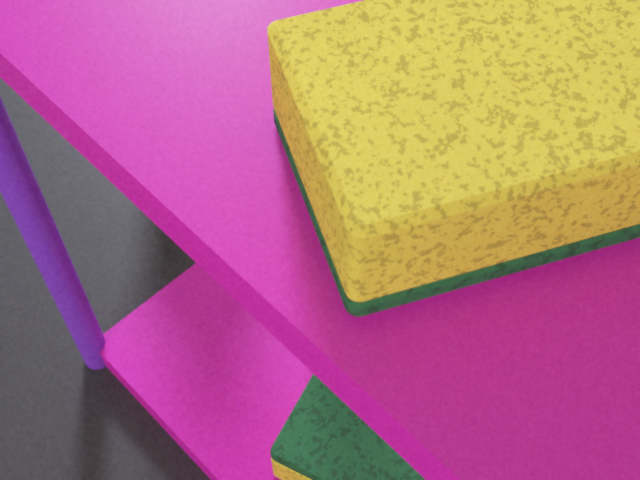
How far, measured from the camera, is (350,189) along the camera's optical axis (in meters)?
0.193

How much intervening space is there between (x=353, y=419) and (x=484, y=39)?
0.811ft

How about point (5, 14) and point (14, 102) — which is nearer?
point (5, 14)

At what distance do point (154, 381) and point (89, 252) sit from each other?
0.103 m

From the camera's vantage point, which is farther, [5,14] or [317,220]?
[5,14]

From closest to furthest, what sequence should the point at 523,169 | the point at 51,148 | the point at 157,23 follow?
the point at 523,169
the point at 157,23
the point at 51,148

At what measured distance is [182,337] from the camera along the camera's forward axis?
482 mm

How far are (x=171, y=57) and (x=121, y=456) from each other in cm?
26.3

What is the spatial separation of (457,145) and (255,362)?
294 millimetres

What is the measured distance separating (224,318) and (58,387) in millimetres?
94

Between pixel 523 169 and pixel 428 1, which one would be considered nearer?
pixel 523 169

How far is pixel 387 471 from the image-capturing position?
0.412 m

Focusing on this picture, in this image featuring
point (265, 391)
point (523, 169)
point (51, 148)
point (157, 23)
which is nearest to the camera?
point (523, 169)

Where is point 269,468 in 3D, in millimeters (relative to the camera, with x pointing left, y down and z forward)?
(24, 110, 443)

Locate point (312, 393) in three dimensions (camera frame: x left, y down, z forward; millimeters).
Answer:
(4, 72, 433)

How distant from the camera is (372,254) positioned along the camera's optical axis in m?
0.194

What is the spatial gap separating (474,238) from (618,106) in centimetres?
4.4

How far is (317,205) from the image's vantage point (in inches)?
8.53

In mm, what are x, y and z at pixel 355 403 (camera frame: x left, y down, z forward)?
(-8, 38, 216)

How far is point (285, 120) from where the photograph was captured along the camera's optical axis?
23.0cm

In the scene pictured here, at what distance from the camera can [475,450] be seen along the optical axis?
0.651ft

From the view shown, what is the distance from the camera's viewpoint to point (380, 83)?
0.209 m

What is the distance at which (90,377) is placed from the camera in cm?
48.8
